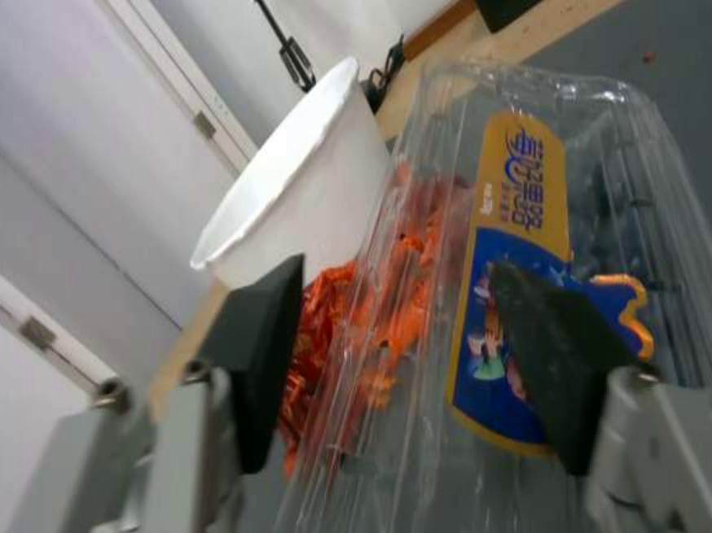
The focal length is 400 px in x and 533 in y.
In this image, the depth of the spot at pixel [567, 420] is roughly 8.5 centimeters.
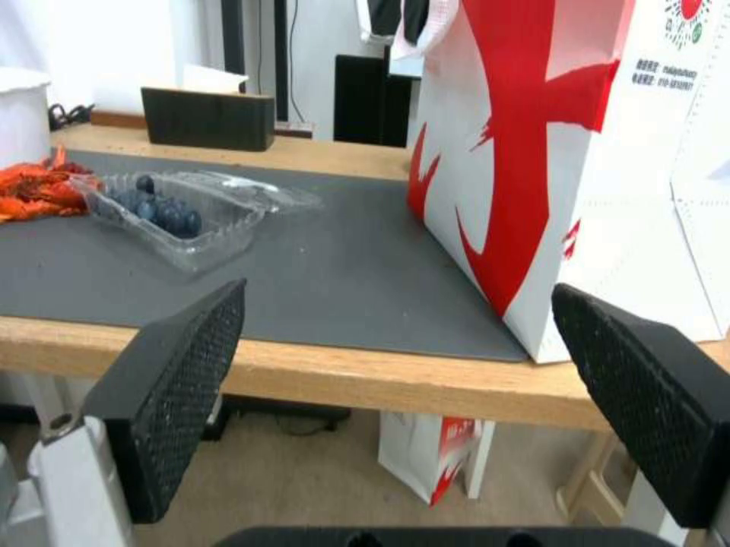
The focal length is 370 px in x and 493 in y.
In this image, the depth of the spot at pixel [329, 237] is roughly 42.9 centimeters.
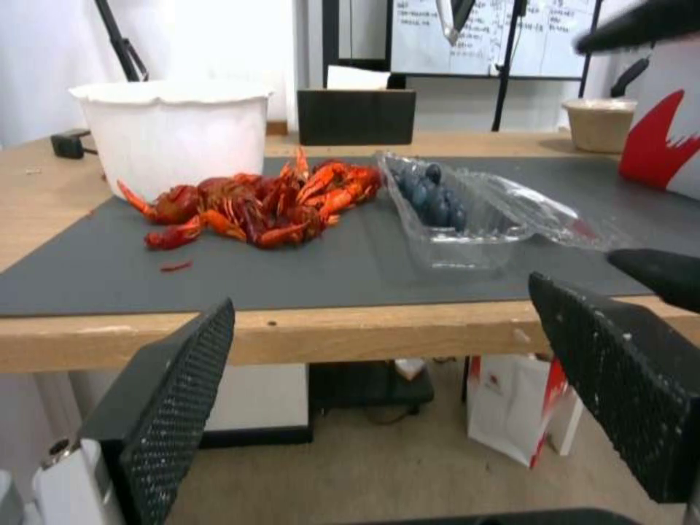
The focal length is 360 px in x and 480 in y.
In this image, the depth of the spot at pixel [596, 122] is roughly 67.1 centimeters.
